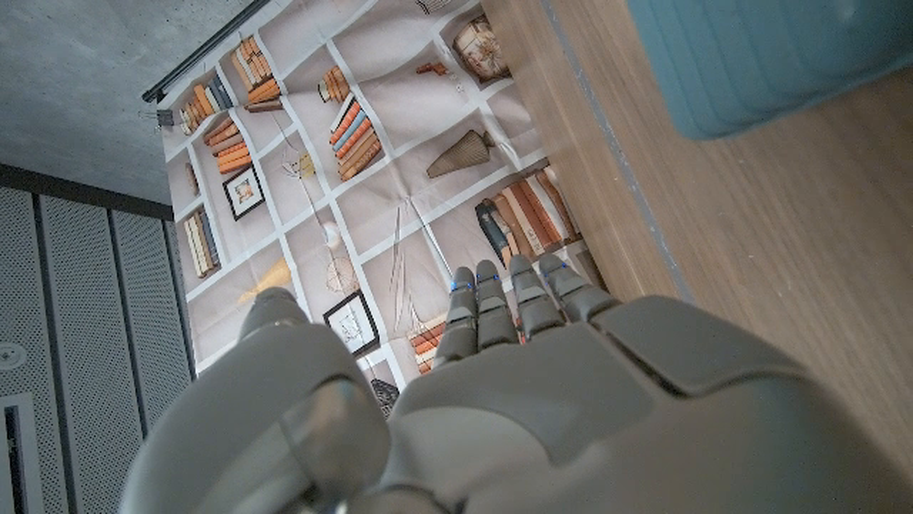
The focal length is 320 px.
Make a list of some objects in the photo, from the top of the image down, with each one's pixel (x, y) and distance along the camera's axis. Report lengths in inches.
1. black curtain rod: [156, 93]; 36.6 in
2. bookshelf print curtain: [328, 152]; 27.3 in

